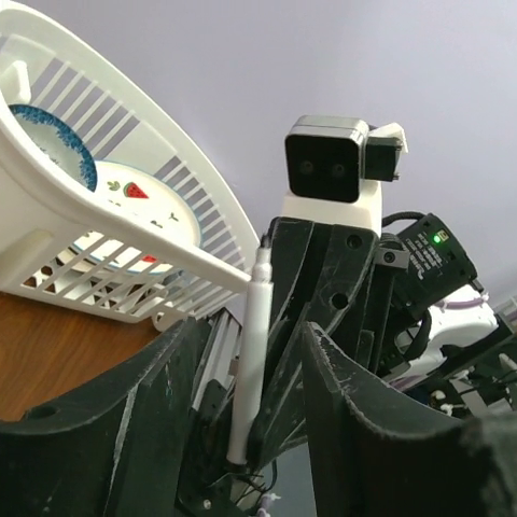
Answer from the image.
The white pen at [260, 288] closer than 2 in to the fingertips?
Yes.
